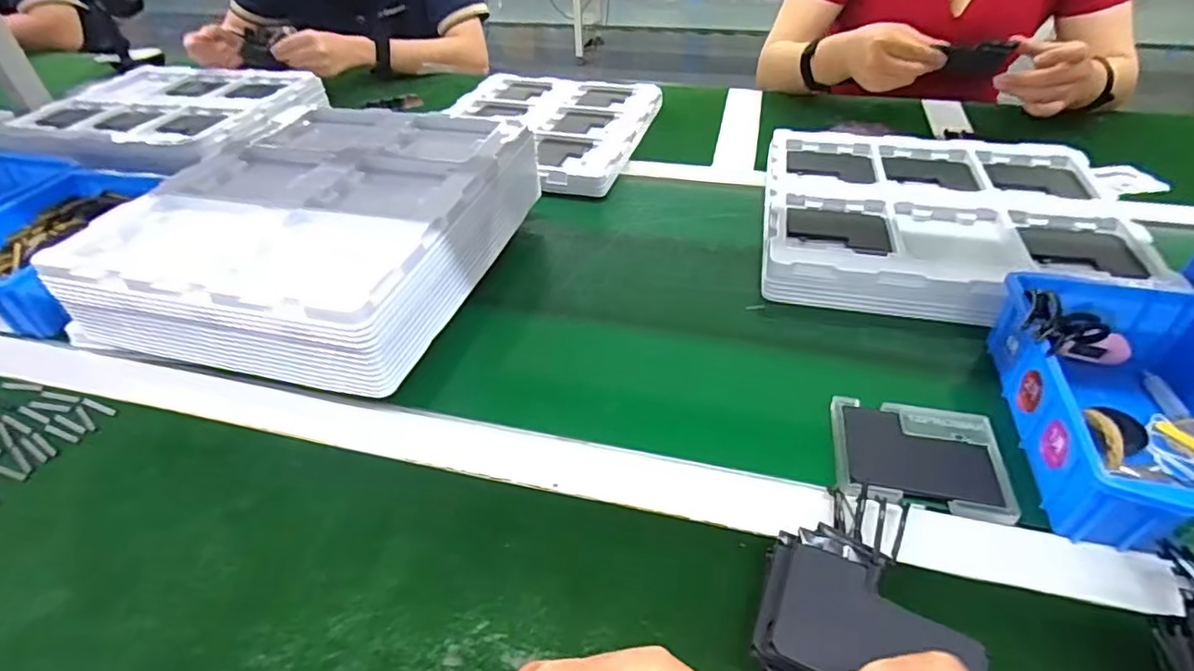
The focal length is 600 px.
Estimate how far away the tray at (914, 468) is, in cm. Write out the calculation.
Opposite edges: (832, 442), (1008, 473)
True span ≈ 11.8 cm
Apparent span = √((1008 - 832)² + (473 - 442)²) = 179 px
Depth = focal length · true span / apparent span = 600 · 11.8 / 179 = 39.6 cm
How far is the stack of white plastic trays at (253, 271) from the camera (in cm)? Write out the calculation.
Opposite edges: (31, 258), (456, 312)
True span ≈ 38.9 cm
Apparent span = √((456 - 31)² + (312 - 258)²) = 428 px
Depth = focal length · true span / apparent span = 600 · 38.9 / 428 = 54.5 cm
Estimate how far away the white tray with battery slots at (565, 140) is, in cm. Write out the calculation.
Opposite edges: (445, 110), (651, 125)
True span ≈ 28.2 cm
Apparent span = √((651 - 445)² + (125 - 110)²) = 207 px
Depth = focal length · true span / apparent span = 600 · 28.2 / 207 = 81.7 cm
